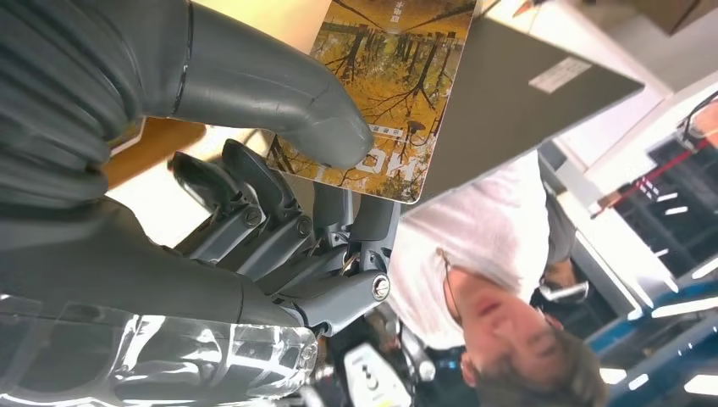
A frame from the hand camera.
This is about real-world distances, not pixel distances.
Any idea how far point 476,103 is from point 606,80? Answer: 0.126 meters.
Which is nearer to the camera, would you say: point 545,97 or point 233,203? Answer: Point 233,203.
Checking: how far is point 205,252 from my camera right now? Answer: 0.153 meters.
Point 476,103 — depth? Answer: 0.389 meters.
